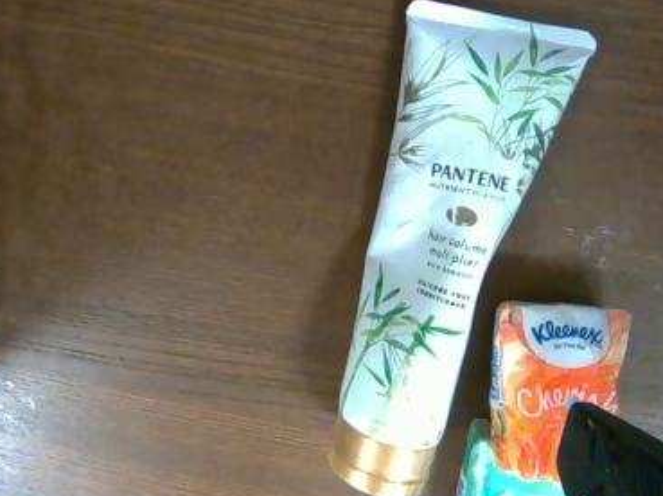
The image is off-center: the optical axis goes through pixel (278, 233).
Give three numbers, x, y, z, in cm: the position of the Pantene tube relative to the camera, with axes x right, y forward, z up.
8.7, 23.4, 6.7
